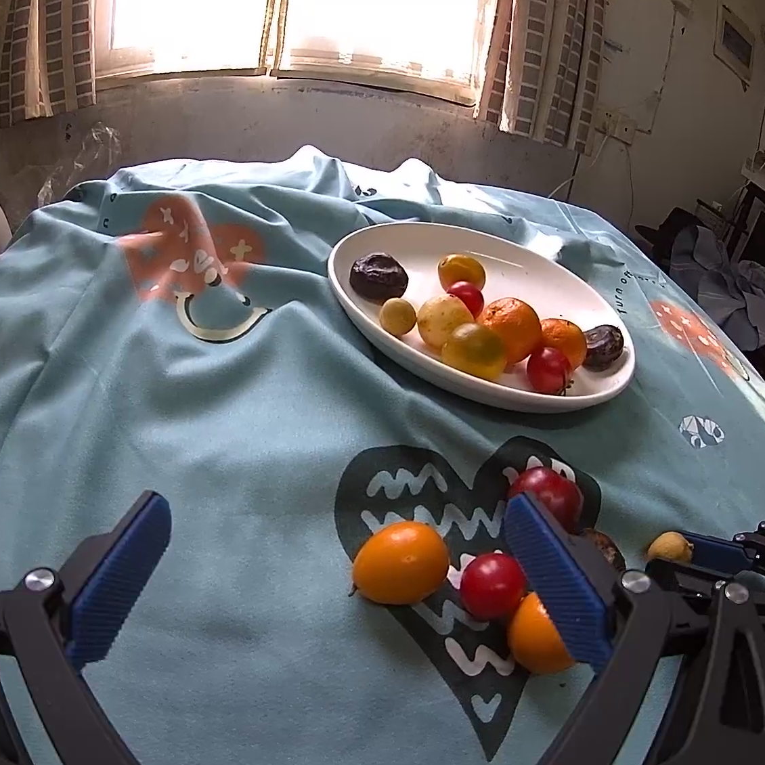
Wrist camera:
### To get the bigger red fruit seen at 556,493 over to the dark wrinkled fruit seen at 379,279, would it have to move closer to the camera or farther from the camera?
farther

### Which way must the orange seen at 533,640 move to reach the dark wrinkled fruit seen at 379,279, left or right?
left

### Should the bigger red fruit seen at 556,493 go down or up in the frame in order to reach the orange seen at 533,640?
down

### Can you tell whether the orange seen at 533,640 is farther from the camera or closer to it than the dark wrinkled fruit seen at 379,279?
closer

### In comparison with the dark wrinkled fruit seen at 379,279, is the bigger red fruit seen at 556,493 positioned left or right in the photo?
right

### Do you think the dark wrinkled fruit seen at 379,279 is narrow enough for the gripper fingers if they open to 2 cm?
no

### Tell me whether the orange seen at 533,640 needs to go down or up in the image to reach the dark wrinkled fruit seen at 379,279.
up

